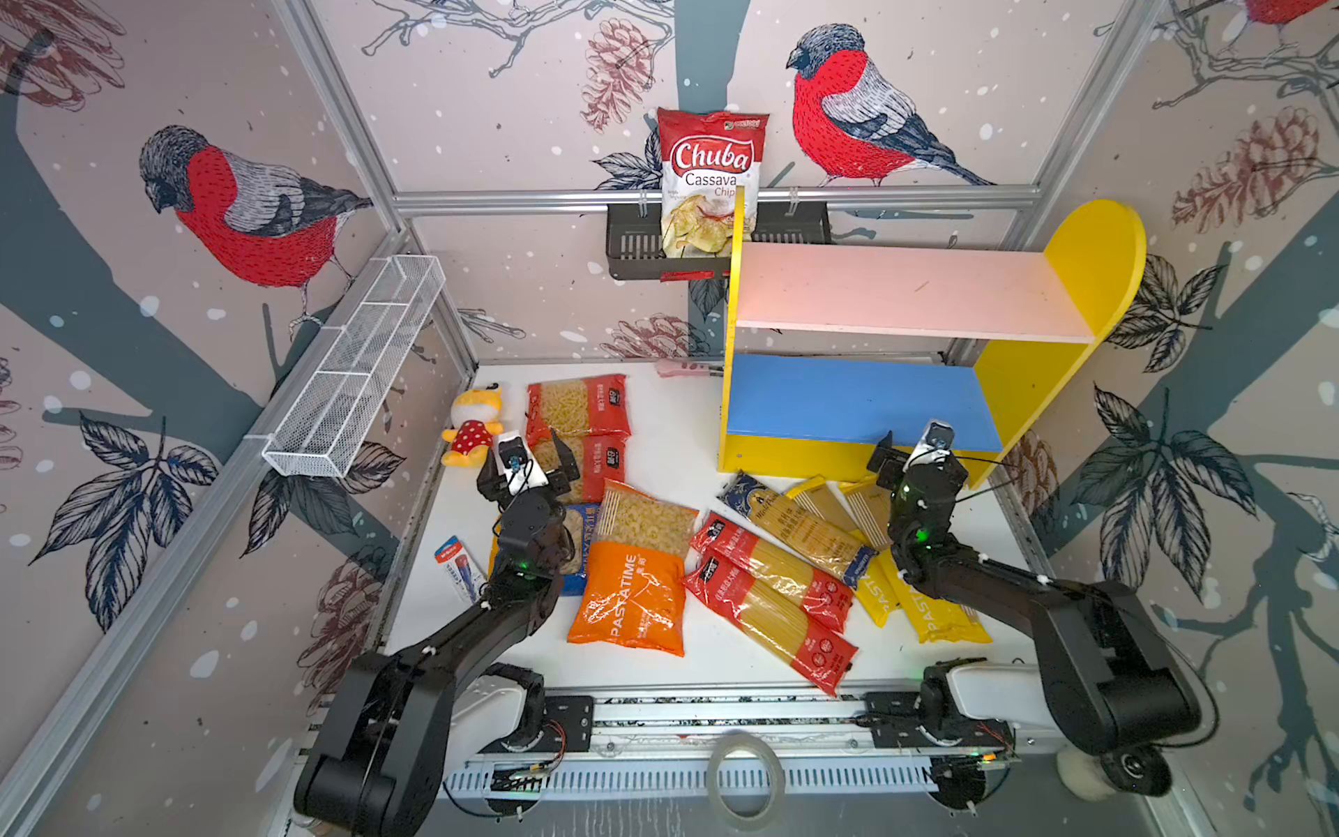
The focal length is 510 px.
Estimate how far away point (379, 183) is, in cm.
90.4
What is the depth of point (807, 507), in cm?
95.4
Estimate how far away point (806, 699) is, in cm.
77.6
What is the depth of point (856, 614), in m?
0.85
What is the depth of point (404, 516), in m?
1.01
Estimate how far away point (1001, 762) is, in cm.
70.4
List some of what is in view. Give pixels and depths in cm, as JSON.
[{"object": "clear tape roll", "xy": [740, 738], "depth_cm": 73.8}]
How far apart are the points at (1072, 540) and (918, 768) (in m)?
0.49
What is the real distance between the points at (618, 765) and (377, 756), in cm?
41.5
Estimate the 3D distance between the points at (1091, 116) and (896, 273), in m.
0.43
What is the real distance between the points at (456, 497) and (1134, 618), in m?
1.02
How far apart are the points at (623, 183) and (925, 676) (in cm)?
94.6
